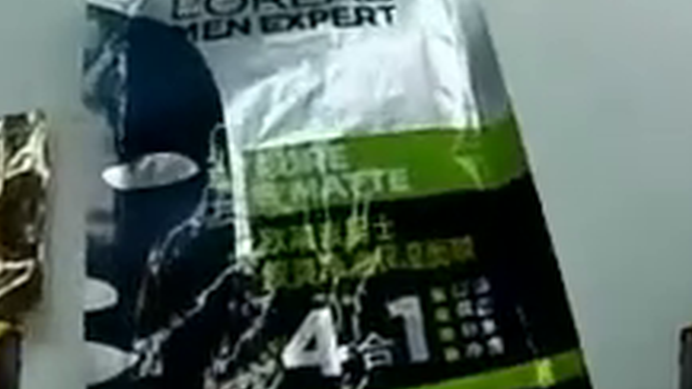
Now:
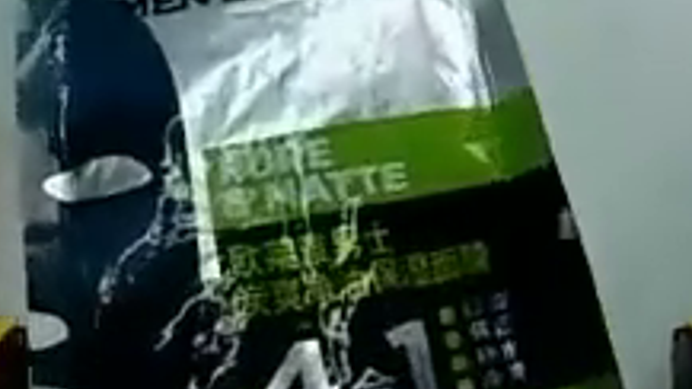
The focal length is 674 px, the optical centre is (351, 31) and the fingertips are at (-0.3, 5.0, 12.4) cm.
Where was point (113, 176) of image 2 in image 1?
[164, 170]
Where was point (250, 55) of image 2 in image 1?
[283, 77]
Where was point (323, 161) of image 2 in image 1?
[341, 164]
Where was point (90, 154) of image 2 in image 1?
[145, 151]
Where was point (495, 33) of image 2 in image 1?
[486, 69]
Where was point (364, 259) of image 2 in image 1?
[371, 244]
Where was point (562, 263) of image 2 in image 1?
[536, 258]
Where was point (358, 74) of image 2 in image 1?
[372, 96]
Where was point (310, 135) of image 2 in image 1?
[332, 143]
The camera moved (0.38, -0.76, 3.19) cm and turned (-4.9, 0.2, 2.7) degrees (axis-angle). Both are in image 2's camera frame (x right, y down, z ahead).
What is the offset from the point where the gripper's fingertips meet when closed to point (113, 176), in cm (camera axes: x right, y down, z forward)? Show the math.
In image 1: (164, 170)
Lens distortion: large, but it has little effect on this depth
Corrected for the turn = (164, 170) rotated by (4.9, -0.2, -2.7) degrees = (169, 119)
Shift in y = 119 - 176 = -57 px
Pixels from centre = 119 - 31 = 88 px
Depth = (focal length · move down - pixels from centre · move ahead) / shift = (674 · (-0.76) - 88 · 3.19) / (-57) = (-512.24 - 280.72) / (-57) = -792.96 / (-57) = 13.9 cm
Right of the camera ≈ -5.2 cm
Down from the camera ≈ 3.2 cm
From the fingertips = (right, down, depth) - fingertips = (-5.2, 3.2, 13.9) - (-0.3, 5.0, 12.4) = (-4.9, -1.8, 1.5) cm
Is that point where the fingertips would close? no
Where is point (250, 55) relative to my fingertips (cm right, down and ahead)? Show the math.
In image 1: (283, 77)
Lens distortion: small
Corrected for the turn = (283, 77) rotated by (4.9, -0.2, -2.7) degrees = (282, 23)
Shift in x = 282 - 250 = 32 px
Pixels from centre = 282 - 351 = -69 px
Depth = (focal length · move right - pixels from centre · move ahead) / shift = (674 · 0.38 - (-69) · 3.19) / 32 = (256.12 - (-220.11)) / 32 = 476.23 / 32 = 14.9 cm
Right of the camera = (x - centre x) · depth / focal length = (250 - 351) · 14.9 / 674 = -2.2 cm
Down from the camera = (y - centre y) · depth / focal length = (55 - 31) · 14.9 / 674 = 0.5 cm
From the fingertips = (right, down, depth) - fingertips = (-2.2, 0.5, 14.9) - (-0.3, 5.0, 12.4) = (-1.9, -4.5, 2.5) cm
Is that point where the fingertips would close? no
